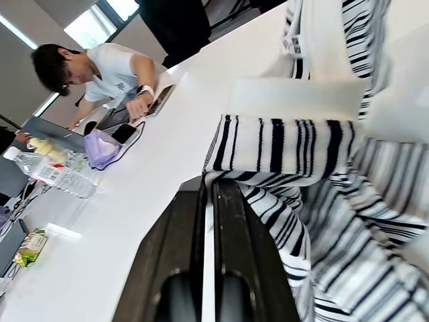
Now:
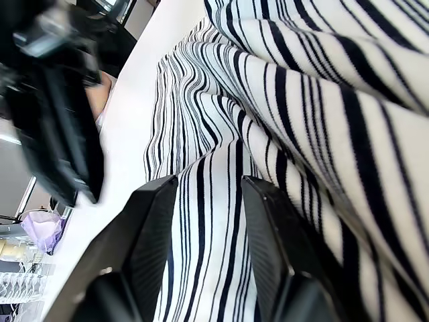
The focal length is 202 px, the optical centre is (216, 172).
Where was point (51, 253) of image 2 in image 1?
[100, 171]
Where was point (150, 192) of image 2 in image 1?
on the gripper
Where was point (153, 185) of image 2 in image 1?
moved
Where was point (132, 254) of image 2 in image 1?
on the gripper
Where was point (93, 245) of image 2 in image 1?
on the gripper
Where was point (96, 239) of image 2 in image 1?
on the gripper
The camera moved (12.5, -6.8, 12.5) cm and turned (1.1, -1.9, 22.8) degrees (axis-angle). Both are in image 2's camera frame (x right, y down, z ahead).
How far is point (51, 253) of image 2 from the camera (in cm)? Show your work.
In image 1: (100, 171)
Lens distortion: small
Corrected for the turn = (100, 171) rotated by (-1.1, 1.9, -22.8) degrees = (118, 218)
Parallax in x = 118 - 51 = 67 px
Pixels from centre = 118 - 216 = -98 px
Depth = (focal length * move right - pixels from centre * move ahead) / parallax = (202 * 12.5 - (-98) * 12.5) / 67 = (2525 - (-1225)) / 67 = 3750 / 67 = 56.0 cm
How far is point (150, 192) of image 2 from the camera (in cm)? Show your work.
In image 1: it moves with the camera, so can't triangulate
Depth by eye: about 7.4 cm
